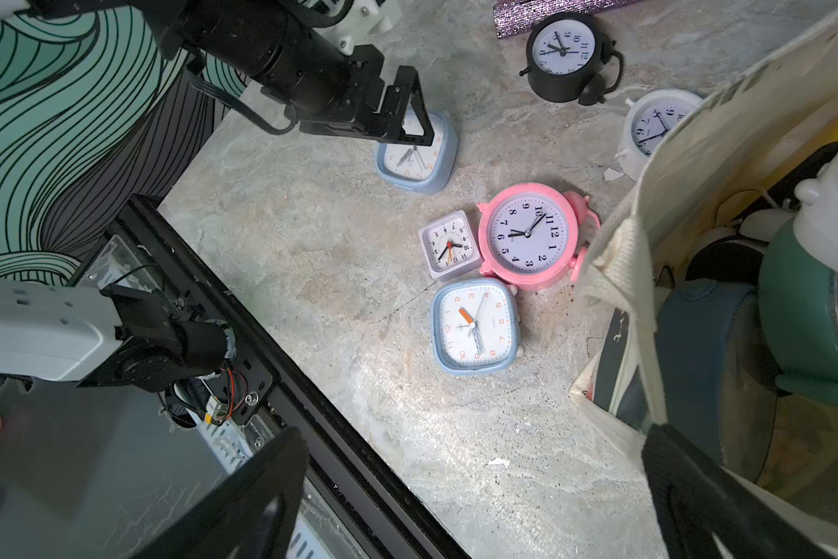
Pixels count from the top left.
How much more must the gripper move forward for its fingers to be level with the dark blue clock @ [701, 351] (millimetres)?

Approx. 94 mm.

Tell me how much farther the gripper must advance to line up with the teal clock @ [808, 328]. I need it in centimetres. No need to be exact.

Roughly 10 cm.

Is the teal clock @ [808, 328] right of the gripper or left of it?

Looks like right.

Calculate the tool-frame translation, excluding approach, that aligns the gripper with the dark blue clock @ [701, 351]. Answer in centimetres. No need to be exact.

It's 13 cm right and 5 cm down in the gripper's frame.

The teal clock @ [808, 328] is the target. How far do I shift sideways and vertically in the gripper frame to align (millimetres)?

The sideways and vertical offset from the gripper's axis to the teal clock @ [808, 328] is 193 mm right and 38 mm down.

